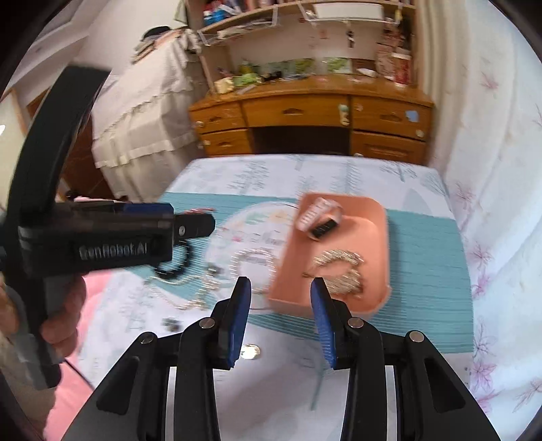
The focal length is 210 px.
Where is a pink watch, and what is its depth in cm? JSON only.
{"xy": [317, 217], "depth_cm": 27.7}
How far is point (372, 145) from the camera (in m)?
0.772
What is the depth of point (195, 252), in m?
0.336
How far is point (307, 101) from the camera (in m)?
0.729
